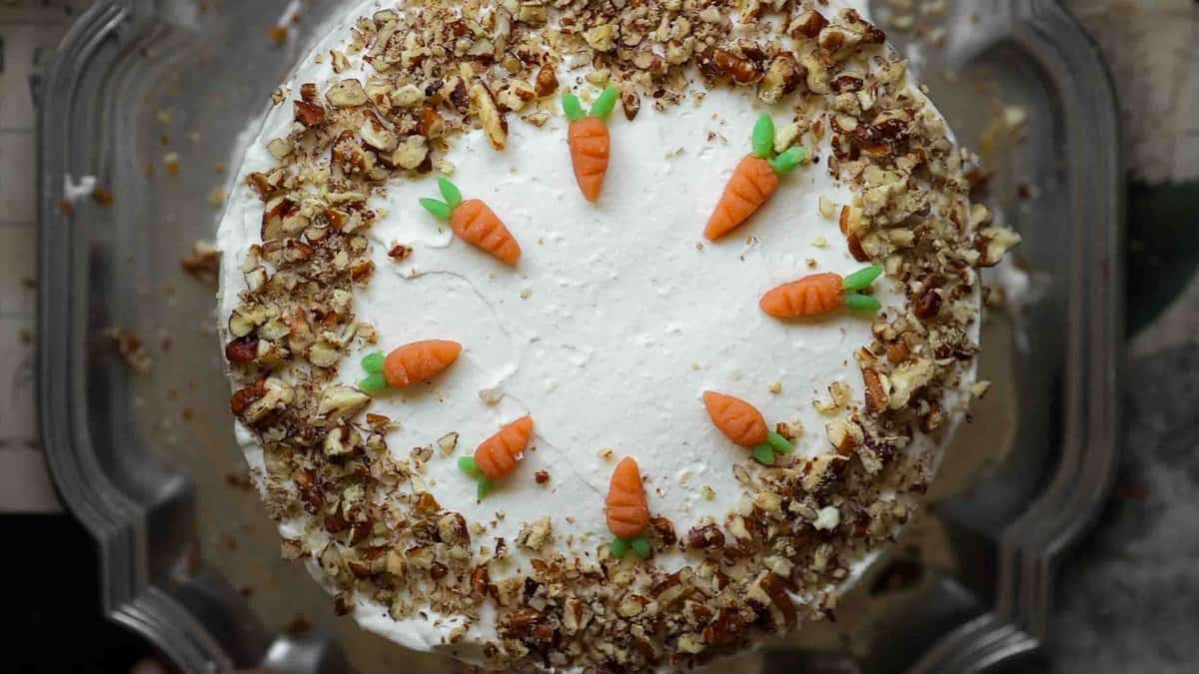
At its longest, the orange fondant carrot at (751,180) measures roughly 0.038 meters.
For the orange fondant carrot at (751,180), the width is 0.012 meters.
